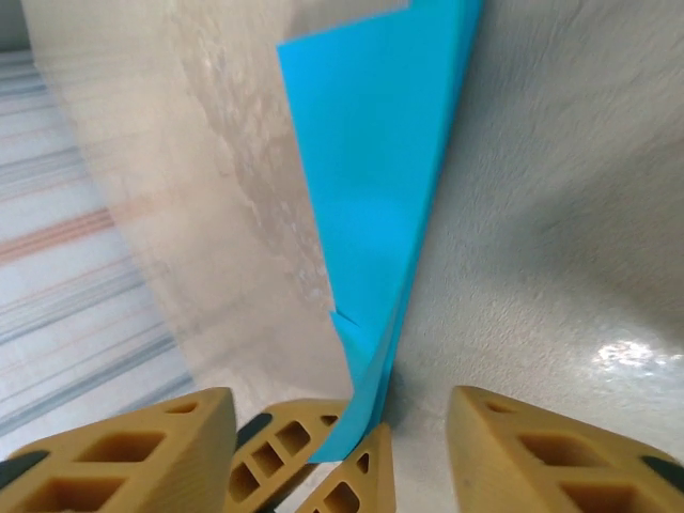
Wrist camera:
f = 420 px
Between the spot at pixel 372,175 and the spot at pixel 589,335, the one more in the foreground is the spot at pixel 589,335.
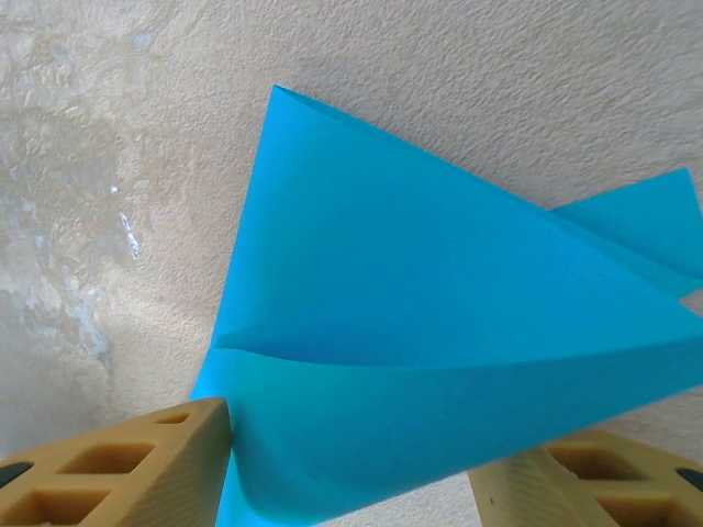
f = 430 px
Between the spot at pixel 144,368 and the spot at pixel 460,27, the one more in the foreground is the spot at pixel 460,27.
